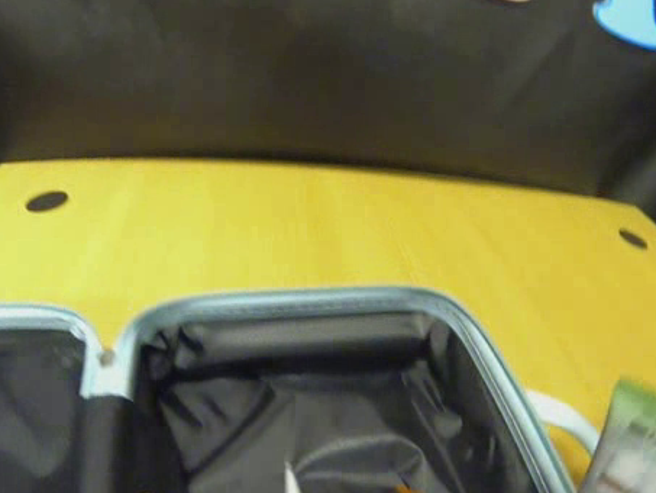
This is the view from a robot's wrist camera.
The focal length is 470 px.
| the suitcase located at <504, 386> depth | 10in |
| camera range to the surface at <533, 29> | 22in |
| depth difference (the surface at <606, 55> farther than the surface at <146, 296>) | 7in |
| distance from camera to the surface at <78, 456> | 7in |
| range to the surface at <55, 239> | 17in |
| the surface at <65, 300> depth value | 14in |
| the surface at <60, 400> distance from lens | 9in |
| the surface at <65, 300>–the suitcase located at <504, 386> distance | 14in |
